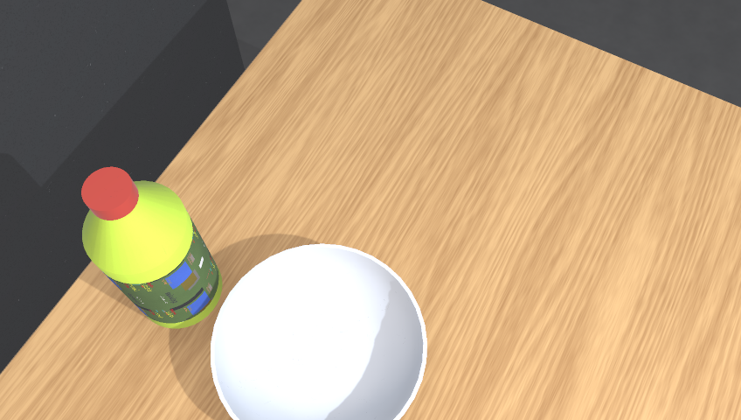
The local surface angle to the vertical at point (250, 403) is 41 deg.
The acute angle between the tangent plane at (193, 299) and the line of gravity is 0 deg.
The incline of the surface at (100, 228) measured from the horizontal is 58 deg.
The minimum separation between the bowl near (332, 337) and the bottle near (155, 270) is 0.020 meters.
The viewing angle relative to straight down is 26 deg.
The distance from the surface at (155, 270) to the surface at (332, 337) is 0.159 meters.
